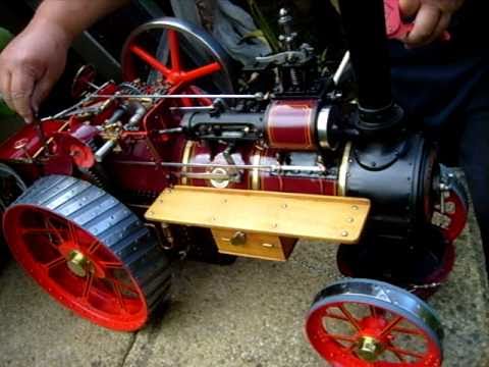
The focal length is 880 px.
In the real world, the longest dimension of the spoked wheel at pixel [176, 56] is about 18 cm.
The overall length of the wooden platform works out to 29 cm.
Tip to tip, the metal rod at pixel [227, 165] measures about 29 cm.
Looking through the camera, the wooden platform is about 120 cm away.
